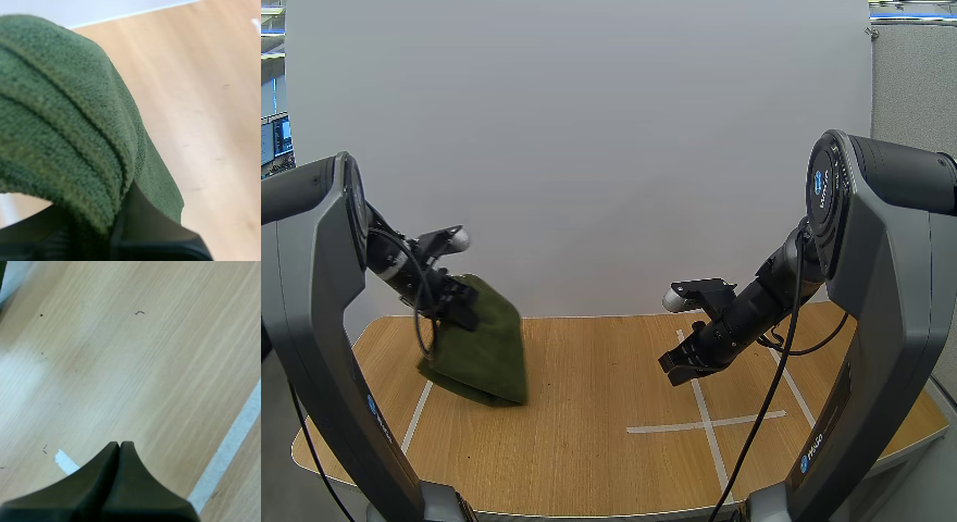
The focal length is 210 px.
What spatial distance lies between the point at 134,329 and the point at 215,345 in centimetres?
7.6

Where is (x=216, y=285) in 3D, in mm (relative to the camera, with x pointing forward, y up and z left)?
(183, 95, -76)

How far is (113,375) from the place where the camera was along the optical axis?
0.195m

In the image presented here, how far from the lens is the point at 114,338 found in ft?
0.672

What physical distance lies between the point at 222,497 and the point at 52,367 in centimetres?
19.2

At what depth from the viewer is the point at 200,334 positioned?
17.6cm

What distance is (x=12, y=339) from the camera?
252 millimetres

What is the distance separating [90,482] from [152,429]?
10.6 cm

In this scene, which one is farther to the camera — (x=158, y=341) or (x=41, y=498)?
(x=158, y=341)

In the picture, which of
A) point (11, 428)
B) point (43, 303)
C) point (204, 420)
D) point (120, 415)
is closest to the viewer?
point (204, 420)

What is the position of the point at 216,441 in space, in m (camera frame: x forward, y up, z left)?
(0.152, -0.037, -0.064)

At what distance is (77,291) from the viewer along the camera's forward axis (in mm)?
237

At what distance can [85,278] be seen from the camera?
238 mm

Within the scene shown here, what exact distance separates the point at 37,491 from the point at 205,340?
16.1 cm

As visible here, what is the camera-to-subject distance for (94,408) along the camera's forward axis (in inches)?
7.60

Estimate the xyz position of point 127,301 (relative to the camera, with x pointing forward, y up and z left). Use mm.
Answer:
(211, 90, 3)

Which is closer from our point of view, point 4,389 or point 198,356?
point 198,356

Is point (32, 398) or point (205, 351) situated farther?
point (32, 398)

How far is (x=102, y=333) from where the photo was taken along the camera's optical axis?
0.211m

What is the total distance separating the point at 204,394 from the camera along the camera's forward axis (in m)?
0.163

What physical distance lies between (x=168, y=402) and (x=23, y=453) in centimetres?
14.7

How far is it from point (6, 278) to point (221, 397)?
0.996ft

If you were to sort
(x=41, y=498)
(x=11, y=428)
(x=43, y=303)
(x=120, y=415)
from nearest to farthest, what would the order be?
(x=41, y=498) < (x=120, y=415) < (x=11, y=428) < (x=43, y=303)
